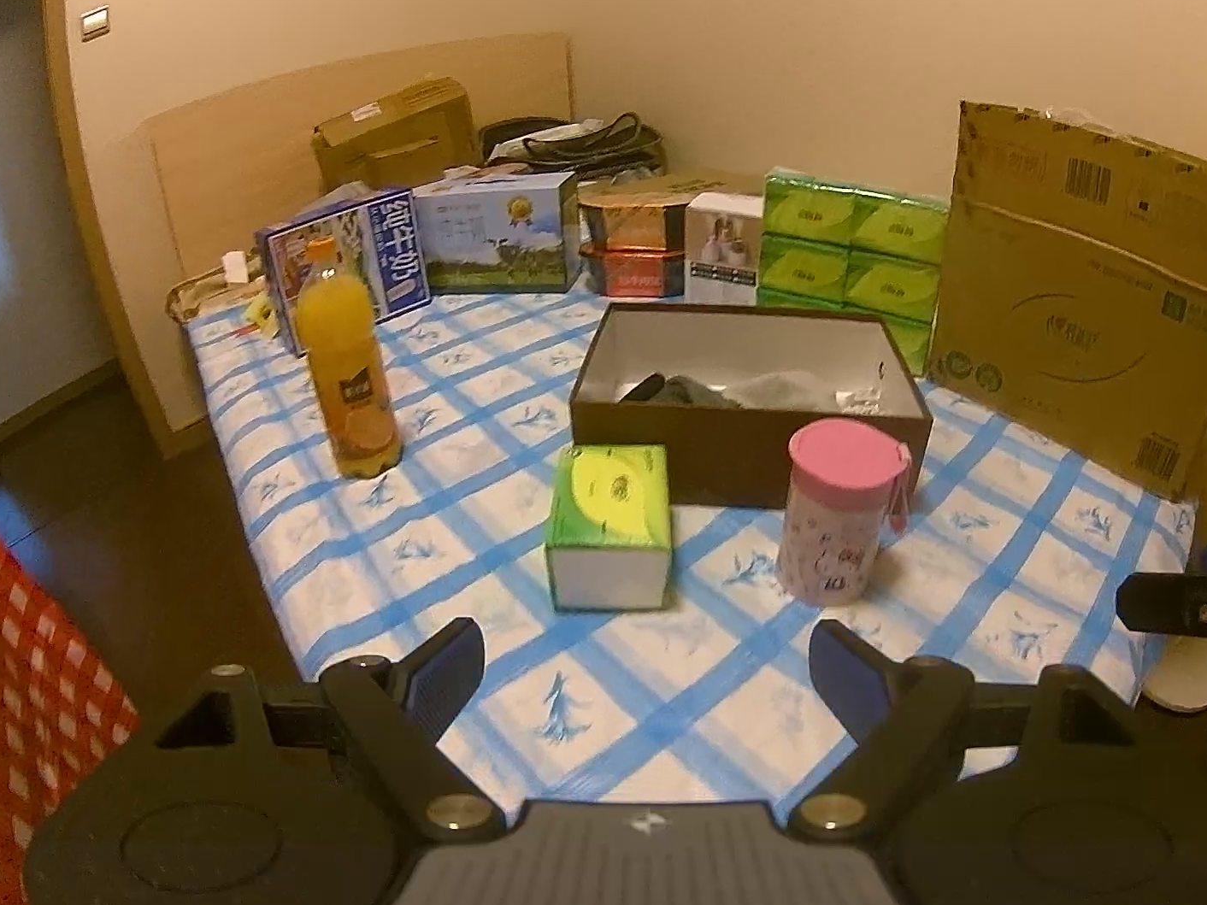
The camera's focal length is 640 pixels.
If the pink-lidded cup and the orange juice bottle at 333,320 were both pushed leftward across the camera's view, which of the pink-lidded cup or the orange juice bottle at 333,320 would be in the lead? The orange juice bottle
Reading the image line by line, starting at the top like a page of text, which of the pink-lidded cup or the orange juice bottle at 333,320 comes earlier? The orange juice bottle
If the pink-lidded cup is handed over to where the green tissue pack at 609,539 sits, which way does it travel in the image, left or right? Left
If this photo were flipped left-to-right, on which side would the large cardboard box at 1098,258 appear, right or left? Left
